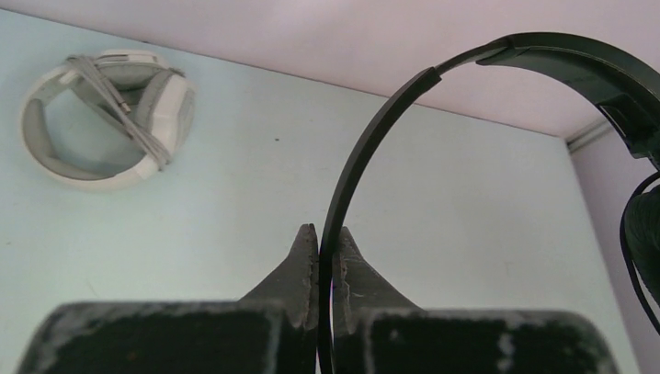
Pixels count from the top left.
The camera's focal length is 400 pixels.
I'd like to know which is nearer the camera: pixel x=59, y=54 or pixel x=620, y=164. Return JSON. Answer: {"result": "pixel x=59, y=54"}
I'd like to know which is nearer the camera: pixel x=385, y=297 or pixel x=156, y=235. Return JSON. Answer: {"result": "pixel x=385, y=297"}
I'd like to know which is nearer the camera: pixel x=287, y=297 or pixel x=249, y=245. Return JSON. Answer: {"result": "pixel x=287, y=297"}
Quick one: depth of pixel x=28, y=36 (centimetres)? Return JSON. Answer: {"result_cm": 56}
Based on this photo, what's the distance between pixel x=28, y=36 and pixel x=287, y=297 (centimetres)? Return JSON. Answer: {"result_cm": 68}
